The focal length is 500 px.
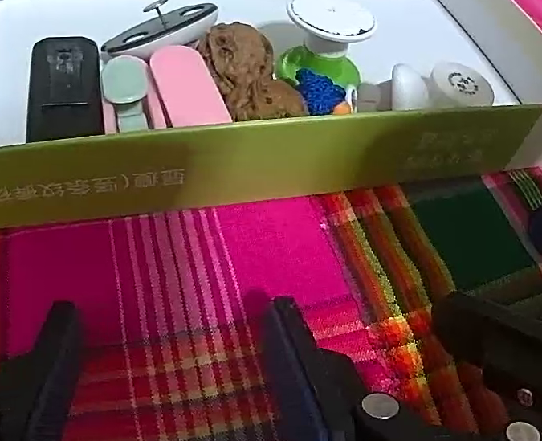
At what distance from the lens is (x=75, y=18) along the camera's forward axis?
0.20 meters

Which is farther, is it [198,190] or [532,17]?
[532,17]

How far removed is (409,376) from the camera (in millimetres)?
126

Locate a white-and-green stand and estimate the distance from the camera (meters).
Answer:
(330, 27), 0.160 meters

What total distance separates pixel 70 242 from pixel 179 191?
3.6 centimetres

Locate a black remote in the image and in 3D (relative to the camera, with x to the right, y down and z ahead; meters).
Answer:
(63, 91), at (-0.065, -0.041, 0.143)

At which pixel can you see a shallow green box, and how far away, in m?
(189, 180), 0.137 m

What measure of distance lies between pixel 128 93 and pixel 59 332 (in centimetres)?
7.9

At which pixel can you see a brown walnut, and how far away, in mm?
[242,55], 155 mm

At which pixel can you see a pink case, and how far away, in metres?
(185, 87), 0.145 metres

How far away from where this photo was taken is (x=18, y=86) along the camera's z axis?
0.17 metres

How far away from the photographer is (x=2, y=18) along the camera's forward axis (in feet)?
0.65

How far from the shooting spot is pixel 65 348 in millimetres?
94

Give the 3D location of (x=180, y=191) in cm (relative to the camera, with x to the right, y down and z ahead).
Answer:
(-2.6, -0.8, 14.0)

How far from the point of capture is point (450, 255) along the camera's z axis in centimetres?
15.2

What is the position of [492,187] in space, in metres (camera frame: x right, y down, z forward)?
(0.083, -0.011, 0.171)

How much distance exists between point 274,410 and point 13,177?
9.1 cm

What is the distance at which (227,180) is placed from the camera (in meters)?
0.14

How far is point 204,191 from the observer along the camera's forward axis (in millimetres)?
143

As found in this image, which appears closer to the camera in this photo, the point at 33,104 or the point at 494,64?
the point at 33,104

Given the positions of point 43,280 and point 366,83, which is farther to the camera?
point 366,83

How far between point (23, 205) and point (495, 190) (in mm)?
160
